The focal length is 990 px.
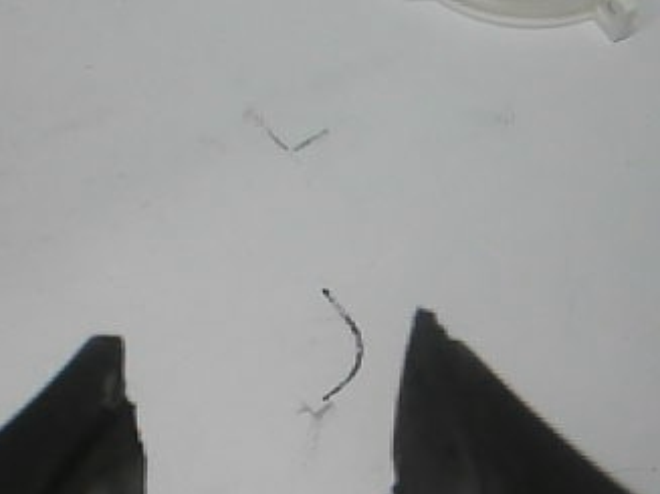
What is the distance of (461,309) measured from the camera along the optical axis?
1.194 ft

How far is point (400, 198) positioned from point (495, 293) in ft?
0.168

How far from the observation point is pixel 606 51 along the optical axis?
1.365 ft

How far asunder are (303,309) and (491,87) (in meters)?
0.124

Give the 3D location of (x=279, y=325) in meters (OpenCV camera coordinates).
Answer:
(-0.018, 0.028, 0.361)

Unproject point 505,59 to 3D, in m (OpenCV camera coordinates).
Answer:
(0.073, -0.079, 0.414)

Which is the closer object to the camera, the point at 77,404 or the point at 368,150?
the point at 77,404

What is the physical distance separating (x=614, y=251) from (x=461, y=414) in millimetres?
289

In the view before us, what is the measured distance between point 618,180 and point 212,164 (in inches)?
6.21

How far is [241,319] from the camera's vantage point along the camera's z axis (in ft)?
1.187

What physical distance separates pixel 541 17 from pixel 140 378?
0.221 meters

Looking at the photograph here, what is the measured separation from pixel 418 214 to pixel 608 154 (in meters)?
0.080

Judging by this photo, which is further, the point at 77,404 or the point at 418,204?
the point at 418,204

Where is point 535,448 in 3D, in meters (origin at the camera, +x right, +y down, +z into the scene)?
(0.019, 0.019, 0.095)

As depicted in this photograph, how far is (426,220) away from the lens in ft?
1.247

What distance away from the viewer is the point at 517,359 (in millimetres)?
356

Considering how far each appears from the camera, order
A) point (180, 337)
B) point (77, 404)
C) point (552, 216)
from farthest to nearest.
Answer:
1. point (552, 216)
2. point (180, 337)
3. point (77, 404)

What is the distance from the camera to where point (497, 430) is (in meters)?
0.099

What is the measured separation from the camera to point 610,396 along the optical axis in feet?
1.150

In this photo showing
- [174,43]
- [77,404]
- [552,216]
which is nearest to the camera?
[77,404]

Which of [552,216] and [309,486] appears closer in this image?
[309,486]

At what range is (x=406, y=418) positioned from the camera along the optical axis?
4.92 inches

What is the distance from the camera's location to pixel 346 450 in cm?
34.1
